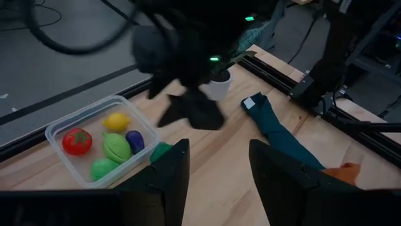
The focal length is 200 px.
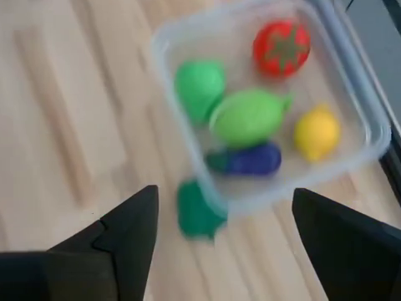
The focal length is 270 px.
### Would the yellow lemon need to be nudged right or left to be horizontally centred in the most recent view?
Left.

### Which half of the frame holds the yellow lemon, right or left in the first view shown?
Left.

